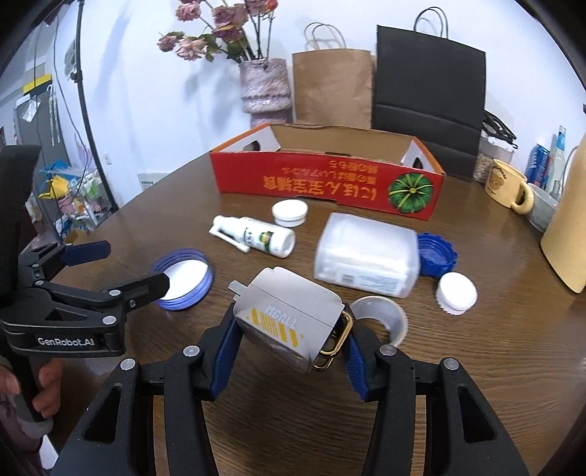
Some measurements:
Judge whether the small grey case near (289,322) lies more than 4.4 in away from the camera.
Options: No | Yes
No
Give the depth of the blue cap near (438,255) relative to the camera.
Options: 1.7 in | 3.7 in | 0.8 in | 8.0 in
8.0 in
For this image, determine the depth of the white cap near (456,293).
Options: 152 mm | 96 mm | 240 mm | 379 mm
152 mm
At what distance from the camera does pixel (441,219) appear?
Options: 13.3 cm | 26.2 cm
26.2 cm
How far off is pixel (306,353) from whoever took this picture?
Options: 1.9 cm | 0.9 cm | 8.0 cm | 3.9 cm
8.0 cm
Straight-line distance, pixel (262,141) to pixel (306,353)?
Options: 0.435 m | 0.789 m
0.435 m
